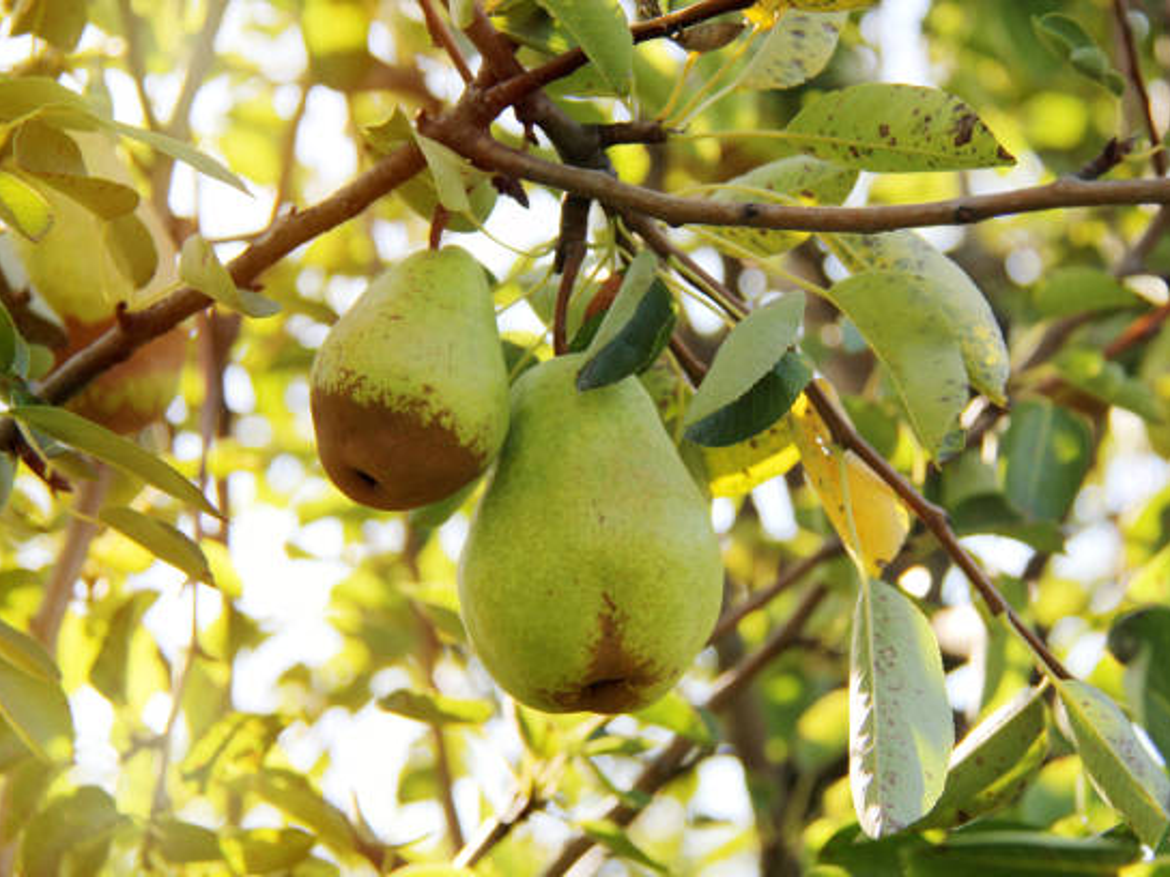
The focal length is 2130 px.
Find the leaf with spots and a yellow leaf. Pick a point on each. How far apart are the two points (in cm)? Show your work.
Leaf with spots: pixel (895, 712), depth ≈ 59.0 cm
Yellow leaf: pixel (850, 493), depth ≈ 69.6 cm
Difference in the image plane ≈ 5.8 cm
Depth difference = 69.6 - 59.0 = 10.6 cm
Distance = √(difference in the image plane² + depth difference²) = √(5.8² + 10.6²) = 12.1 cm
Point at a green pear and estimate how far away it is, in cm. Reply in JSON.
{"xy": [590, 549], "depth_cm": 59.8}
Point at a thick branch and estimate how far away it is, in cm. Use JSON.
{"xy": [842, 216], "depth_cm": 57.5}
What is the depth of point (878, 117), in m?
0.64
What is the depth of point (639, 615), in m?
0.60
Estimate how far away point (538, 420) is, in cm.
63.8
